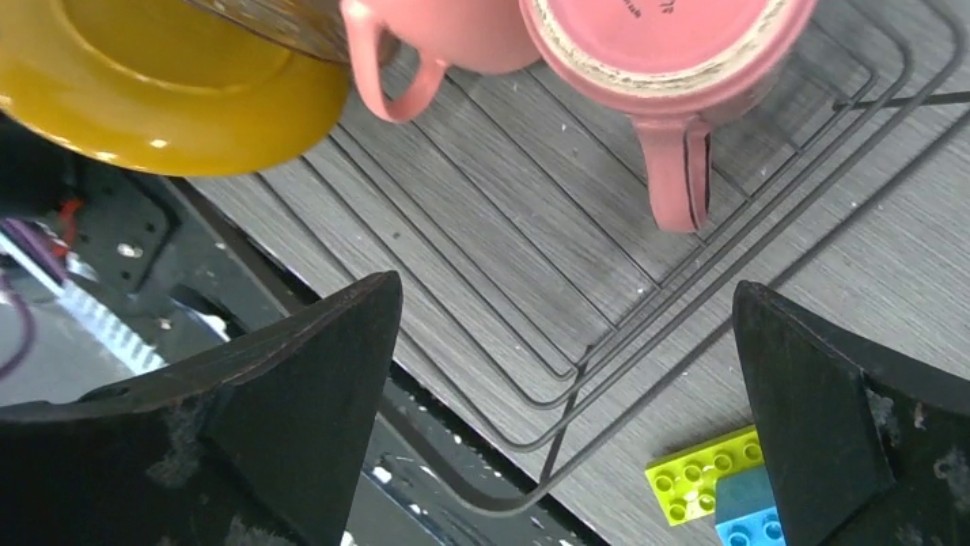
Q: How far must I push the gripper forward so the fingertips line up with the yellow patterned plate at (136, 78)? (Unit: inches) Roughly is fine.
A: 4 inches
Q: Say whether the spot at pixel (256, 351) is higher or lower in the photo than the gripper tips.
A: lower
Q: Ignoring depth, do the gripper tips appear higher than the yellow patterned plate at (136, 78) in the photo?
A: no
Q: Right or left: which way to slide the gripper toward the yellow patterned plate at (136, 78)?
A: left
